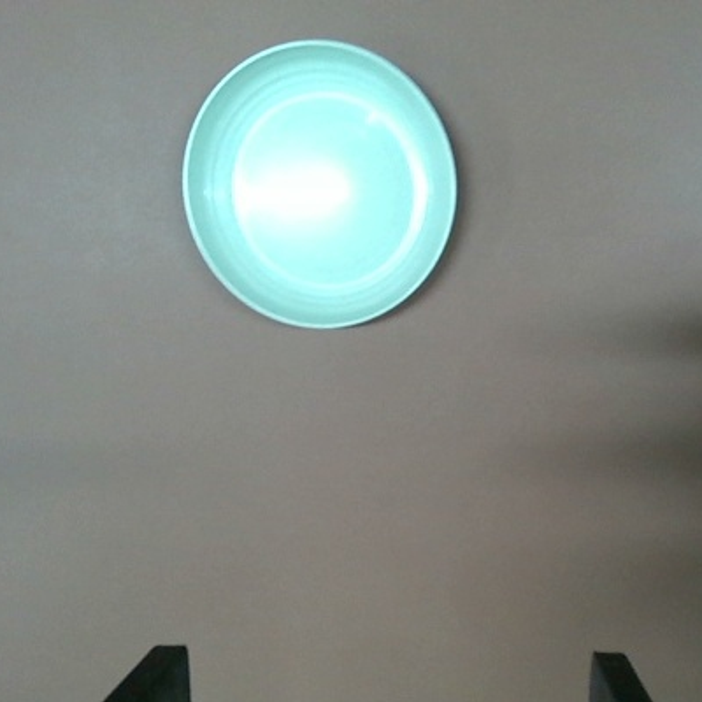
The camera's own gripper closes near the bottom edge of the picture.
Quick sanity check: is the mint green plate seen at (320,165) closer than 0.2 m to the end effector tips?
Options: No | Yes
No
